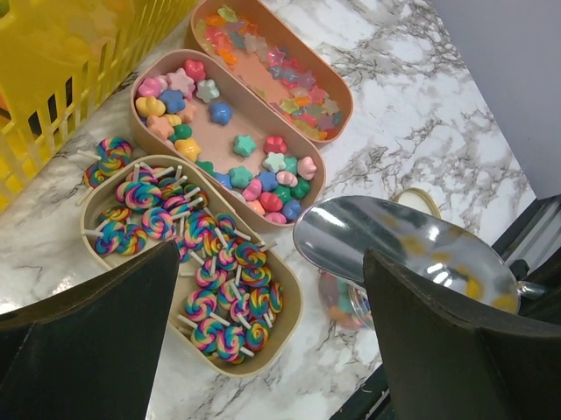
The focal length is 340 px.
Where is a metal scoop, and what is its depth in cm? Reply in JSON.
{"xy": [334, 234], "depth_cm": 17.7}
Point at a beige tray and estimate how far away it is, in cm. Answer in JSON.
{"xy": [102, 199], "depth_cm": 26.3}
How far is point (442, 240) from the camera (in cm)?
18.3
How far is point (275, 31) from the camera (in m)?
0.376
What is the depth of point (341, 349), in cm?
35.7
